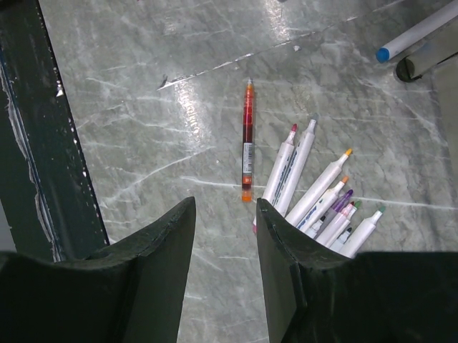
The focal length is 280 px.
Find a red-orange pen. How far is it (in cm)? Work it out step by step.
Pixel: (247, 153)
Endpoints: (246, 201), (249, 79)
Apparent size = √((249 − 246)² + (201 − 79)²) = 122 px
Real size ≈ 12.1 cm
Depth = focal length × real size ÷ apparent size = 280 × 12.1 ÷ 122 = 27.8 cm
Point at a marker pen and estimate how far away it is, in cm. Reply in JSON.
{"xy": [333, 169], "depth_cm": 26.6}
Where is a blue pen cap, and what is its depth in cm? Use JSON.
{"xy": [382, 55], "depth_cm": 25.4}
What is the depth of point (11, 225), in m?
0.331
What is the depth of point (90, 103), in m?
0.311
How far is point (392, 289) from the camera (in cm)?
3.1
